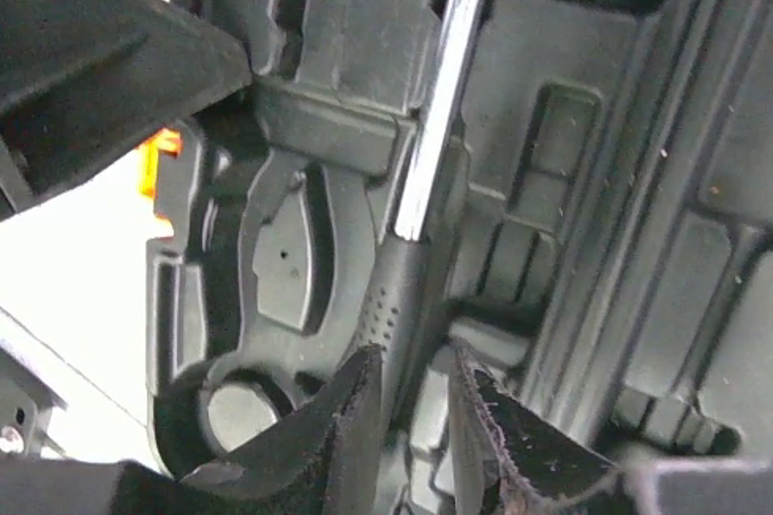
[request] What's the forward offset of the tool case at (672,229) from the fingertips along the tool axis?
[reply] 32 mm ahead.
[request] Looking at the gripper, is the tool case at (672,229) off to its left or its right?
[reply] The answer is right.
